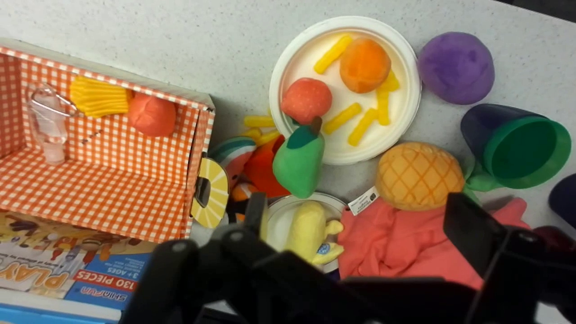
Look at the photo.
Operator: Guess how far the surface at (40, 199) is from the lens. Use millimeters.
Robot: Roughly 369 mm.
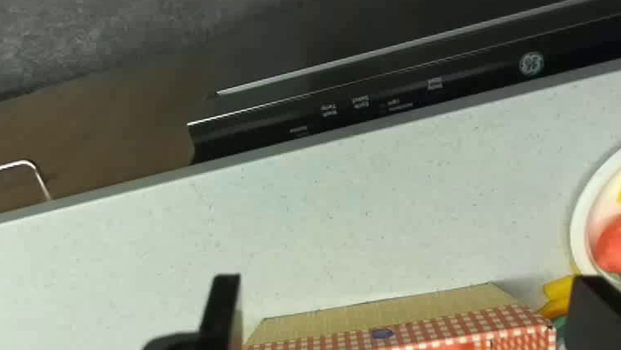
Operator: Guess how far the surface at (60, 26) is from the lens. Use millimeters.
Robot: Roughly 1352 mm.
